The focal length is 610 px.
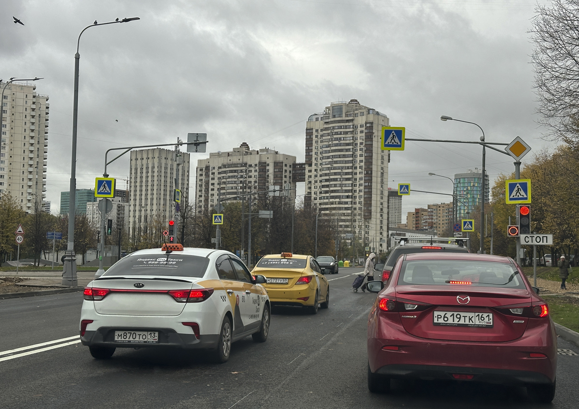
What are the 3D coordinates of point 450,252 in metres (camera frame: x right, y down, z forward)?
(1.90, 0.57, 7.19)

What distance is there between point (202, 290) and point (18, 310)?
30.7ft

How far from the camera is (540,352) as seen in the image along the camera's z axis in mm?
5504

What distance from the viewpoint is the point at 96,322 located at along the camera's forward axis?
7379 mm

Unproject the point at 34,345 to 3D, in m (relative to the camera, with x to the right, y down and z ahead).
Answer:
(-3.80, 2.09, 9.09)

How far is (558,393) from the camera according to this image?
667 cm

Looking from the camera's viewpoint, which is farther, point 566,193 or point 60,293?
point 566,193

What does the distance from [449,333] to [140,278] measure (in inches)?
148

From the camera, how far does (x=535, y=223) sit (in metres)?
51.8

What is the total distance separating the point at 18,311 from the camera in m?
14.5

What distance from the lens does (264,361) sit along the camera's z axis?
323 inches

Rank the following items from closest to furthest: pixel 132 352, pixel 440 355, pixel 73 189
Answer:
pixel 440 355
pixel 132 352
pixel 73 189

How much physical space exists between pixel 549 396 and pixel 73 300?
1551 centimetres

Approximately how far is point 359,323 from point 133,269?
21.8ft

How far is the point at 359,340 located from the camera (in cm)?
1055

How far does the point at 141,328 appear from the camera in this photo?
285 inches

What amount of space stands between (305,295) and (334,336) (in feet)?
12.4

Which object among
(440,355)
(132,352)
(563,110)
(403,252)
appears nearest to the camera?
(440,355)

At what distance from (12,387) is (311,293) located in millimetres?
9318

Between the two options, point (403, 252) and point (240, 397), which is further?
point (403, 252)

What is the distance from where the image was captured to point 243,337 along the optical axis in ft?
29.4

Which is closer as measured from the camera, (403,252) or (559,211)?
(403,252)

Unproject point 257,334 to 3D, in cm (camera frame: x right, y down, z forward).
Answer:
(-52, 211, 987)
